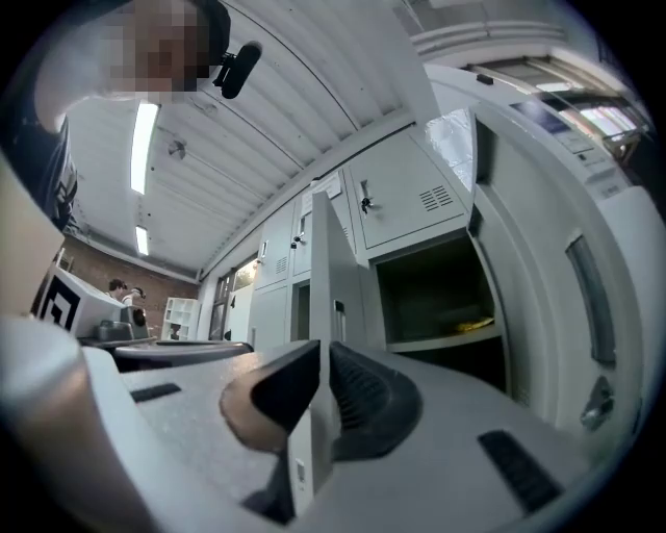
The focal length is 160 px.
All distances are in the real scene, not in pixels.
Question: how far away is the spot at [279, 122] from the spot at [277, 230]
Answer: Around 124.6cm, point to point.

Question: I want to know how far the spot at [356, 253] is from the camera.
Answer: 42.3cm, roughly.

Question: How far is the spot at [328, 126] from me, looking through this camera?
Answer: Close to 123.3cm.

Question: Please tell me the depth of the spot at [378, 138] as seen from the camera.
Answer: It's 117.3cm away.

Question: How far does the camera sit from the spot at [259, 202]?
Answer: The camera is 205.8cm from the spot at [259, 202].

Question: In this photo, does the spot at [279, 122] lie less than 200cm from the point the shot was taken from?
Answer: Yes

